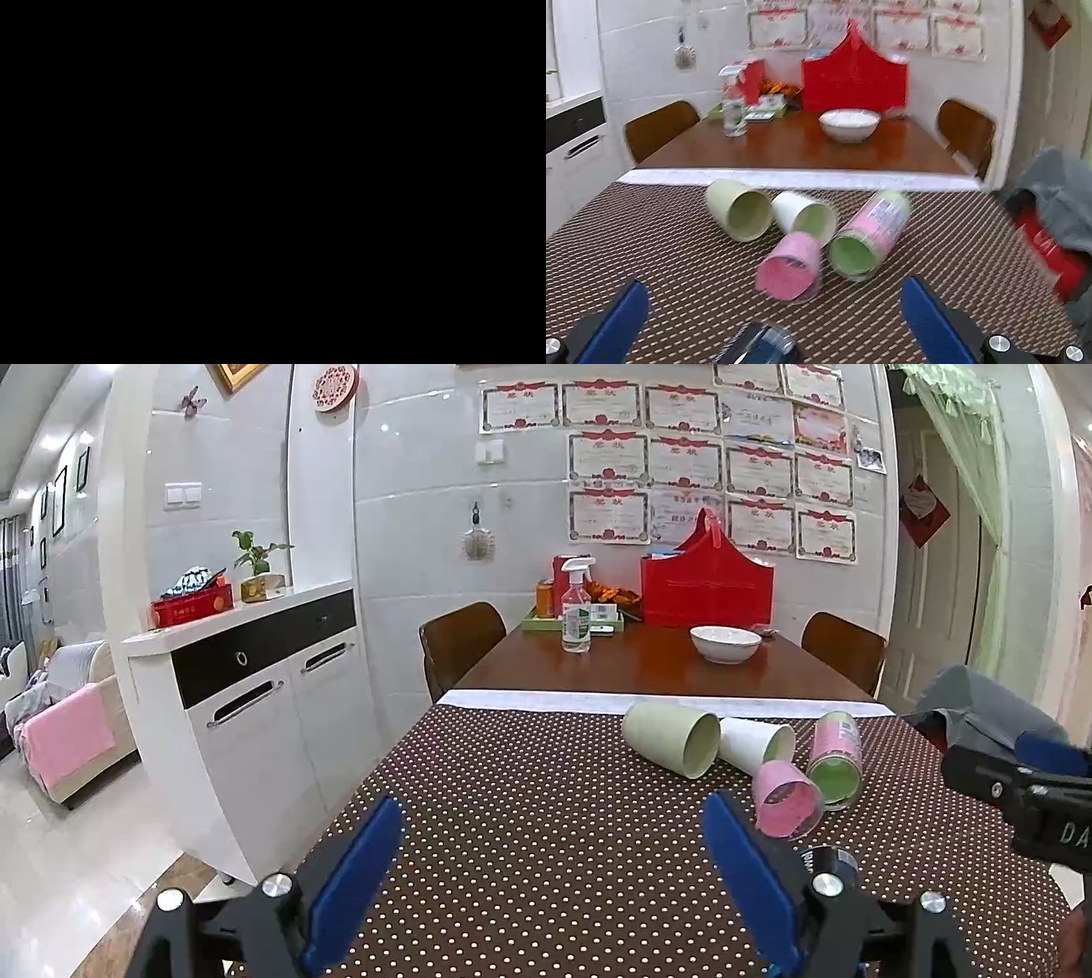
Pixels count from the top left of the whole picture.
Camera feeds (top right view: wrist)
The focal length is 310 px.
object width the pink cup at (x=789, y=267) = 66 millimeters
